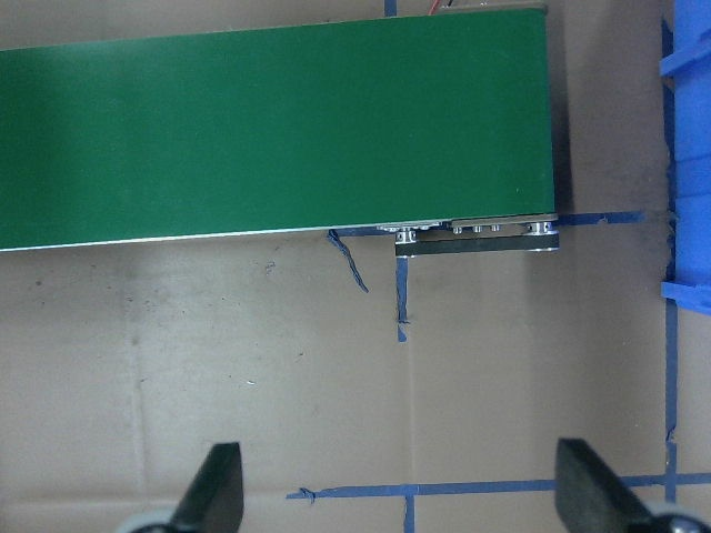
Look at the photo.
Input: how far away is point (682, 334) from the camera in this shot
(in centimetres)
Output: 46.0 cm
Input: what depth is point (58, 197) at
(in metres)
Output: 0.392 m
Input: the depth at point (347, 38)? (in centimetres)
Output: 38.1 cm
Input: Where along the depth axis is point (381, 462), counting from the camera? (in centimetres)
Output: 47.4 cm
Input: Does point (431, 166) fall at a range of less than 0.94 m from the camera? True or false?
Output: True
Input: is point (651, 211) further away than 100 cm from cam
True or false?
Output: False
